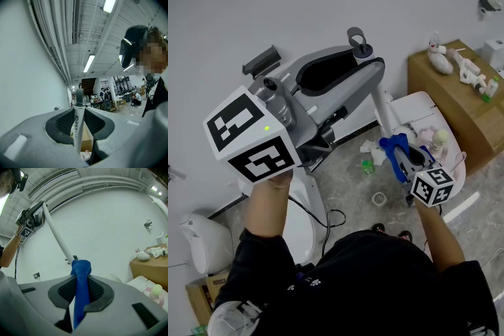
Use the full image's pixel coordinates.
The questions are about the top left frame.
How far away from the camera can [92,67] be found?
2994mm

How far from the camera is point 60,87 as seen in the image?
2303 mm

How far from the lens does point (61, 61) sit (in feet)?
4.890

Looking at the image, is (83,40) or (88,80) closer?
(83,40)

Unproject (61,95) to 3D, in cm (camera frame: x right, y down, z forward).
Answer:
(-114.2, 60.4, 235.8)

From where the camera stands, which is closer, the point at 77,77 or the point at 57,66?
the point at 57,66

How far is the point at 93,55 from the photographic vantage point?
153.4 centimetres

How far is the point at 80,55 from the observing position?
190.7 cm

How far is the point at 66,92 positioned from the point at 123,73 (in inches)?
236.56

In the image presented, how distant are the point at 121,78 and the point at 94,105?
4.414 m

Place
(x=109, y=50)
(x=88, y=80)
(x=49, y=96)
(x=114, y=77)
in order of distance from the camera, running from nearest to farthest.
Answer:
(x=49, y=96)
(x=109, y=50)
(x=88, y=80)
(x=114, y=77)

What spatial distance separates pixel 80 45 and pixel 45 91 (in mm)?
1755

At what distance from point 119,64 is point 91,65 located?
7.245 ft

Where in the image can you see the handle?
[78,126]

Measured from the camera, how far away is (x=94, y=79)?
4345mm

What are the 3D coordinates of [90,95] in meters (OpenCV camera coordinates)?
(0.560, 1.096, 4.489)

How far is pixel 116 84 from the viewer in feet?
16.188

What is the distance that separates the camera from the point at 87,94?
4479 millimetres
